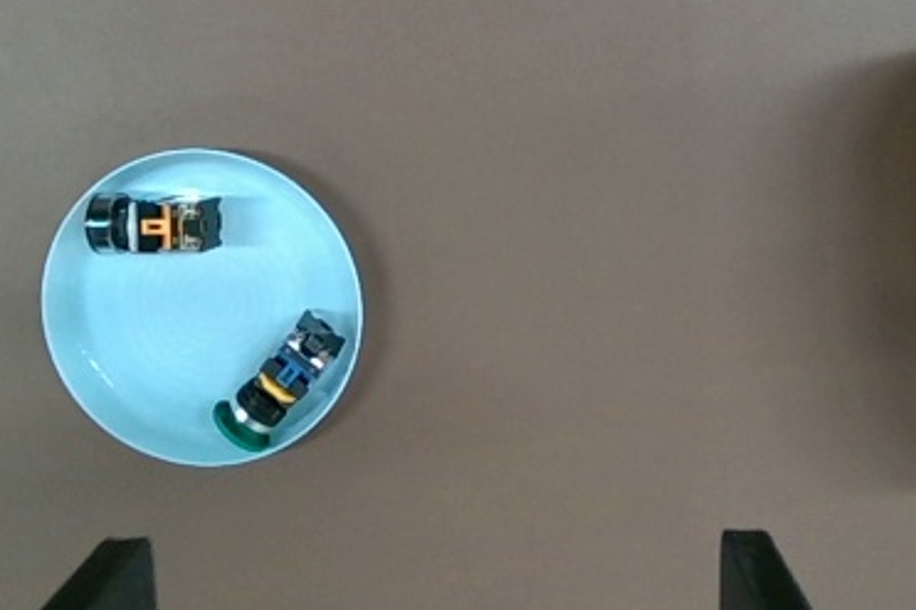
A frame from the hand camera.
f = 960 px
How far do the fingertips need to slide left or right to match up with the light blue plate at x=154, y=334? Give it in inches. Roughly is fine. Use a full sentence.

Taken left-right from the claw, the light blue plate is located 8 inches to the left.

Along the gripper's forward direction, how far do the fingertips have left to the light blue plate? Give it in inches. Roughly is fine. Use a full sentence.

Looking down the gripper's axis, the fingertips are behind the light blue plate by 15 inches.

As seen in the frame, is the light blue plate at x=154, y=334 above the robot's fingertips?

Yes.

